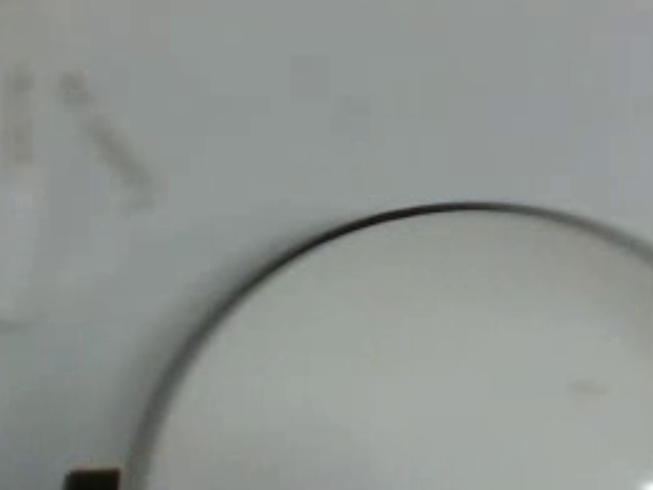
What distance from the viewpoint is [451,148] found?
43.2cm

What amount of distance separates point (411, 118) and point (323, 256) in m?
0.049

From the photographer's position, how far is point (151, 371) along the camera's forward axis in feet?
1.391

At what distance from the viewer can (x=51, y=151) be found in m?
0.430

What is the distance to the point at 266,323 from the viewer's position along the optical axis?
0.417m

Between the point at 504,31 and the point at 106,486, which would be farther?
the point at 504,31

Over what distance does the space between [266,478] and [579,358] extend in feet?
0.300

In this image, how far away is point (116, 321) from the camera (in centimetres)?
42.5

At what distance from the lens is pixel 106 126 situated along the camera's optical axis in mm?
431

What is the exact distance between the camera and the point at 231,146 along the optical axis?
43.2 cm

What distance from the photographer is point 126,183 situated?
0.429 metres

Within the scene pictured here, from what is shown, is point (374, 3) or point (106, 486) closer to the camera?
point (106, 486)

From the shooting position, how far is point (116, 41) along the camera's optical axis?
1.428ft

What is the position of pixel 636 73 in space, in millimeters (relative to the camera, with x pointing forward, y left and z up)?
(435, -86, 47)

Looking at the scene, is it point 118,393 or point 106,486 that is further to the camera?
point 118,393

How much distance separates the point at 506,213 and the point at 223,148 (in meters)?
0.081

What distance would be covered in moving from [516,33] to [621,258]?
0.072 metres

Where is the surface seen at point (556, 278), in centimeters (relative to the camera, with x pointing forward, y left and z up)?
(41.7, -6.2, -0.9)

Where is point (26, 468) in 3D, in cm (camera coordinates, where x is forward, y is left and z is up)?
(42.2, 8.5, -6.4)

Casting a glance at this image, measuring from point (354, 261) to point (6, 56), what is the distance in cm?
11.7

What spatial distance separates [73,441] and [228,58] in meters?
0.118
